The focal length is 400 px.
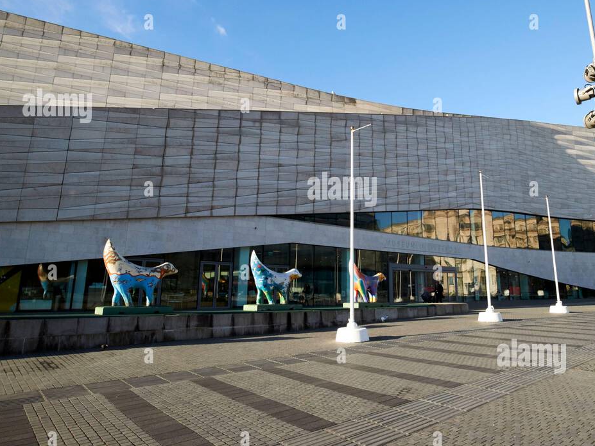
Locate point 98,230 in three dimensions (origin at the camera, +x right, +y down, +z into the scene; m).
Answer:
(-13.41, 0.46, 29.00)

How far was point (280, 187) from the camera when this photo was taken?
35016 millimetres

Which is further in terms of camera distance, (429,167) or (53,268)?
(429,167)

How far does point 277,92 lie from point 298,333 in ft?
99.5

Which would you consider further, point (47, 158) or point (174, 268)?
point (47, 158)

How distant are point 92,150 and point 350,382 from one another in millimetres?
27730

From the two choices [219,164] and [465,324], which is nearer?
[465,324]

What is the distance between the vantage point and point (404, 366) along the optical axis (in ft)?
32.2

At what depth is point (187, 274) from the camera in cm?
3042

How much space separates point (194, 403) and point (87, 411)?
163 cm

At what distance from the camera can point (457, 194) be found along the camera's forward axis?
147 feet

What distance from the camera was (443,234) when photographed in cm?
4359

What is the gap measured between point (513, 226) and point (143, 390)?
51.0 metres

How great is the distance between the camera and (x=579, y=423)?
5138 mm

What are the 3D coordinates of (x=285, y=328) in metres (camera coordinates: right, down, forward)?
(-0.48, 5.05, 19.45)

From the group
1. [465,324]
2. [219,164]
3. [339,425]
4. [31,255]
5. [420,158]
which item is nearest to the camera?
[339,425]

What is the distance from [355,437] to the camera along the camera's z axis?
5.14 metres

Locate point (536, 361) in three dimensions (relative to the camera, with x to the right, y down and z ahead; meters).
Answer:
(6.11, 3.55, 9.62)

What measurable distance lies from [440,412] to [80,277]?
27.3 meters

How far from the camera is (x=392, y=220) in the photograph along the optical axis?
40933 mm

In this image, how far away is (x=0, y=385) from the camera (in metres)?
9.09

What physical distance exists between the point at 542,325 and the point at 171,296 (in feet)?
76.6

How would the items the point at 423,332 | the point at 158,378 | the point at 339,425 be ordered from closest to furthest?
the point at 339,425, the point at 158,378, the point at 423,332
